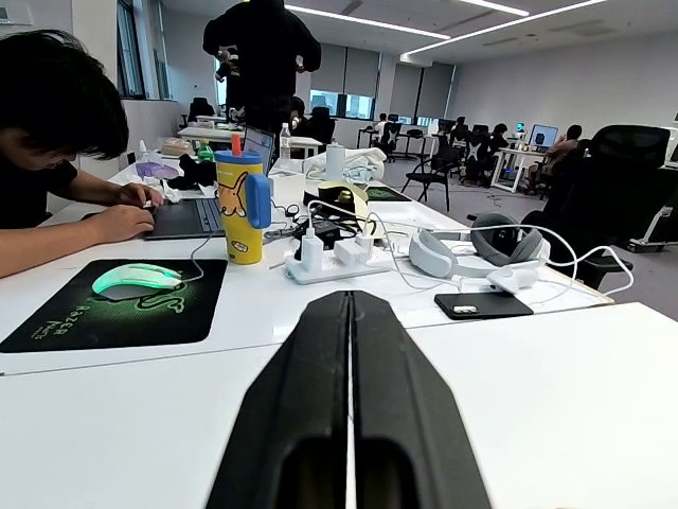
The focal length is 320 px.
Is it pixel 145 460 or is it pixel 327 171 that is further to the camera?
pixel 327 171

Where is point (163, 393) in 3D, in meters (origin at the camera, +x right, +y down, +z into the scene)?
(-0.194, 0.123, 0.343)

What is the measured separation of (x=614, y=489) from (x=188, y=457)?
1.265 feet

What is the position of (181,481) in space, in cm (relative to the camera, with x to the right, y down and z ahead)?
(-13.5, 16.8, 26.5)

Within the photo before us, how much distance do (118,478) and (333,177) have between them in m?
1.281

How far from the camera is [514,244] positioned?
756mm

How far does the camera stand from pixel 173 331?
438 millimetres

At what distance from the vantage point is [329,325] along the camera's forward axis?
0.077 m

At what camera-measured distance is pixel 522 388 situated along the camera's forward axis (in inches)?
15.60

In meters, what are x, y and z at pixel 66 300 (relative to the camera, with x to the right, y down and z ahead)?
(-0.419, 0.033, 0.480)

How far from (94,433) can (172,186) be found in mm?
955

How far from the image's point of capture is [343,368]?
0.066 m

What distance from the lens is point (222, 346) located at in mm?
421

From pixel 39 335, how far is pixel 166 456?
0.277 m

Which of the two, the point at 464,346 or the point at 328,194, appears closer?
the point at 464,346

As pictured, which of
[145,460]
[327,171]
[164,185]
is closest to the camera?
[145,460]

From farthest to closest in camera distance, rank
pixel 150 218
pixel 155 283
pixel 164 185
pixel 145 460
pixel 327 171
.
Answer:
pixel 327 171 → pixel 164 185 → pixel 150 218 → pixel 155 283 → pixel 145 460

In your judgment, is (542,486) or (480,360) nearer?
(542,486)

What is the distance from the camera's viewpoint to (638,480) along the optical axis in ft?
0.968

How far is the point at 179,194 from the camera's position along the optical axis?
976mm

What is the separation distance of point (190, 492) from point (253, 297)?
12.34 inches

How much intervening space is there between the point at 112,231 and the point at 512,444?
2.572ft

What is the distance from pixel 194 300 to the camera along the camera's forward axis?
512mm
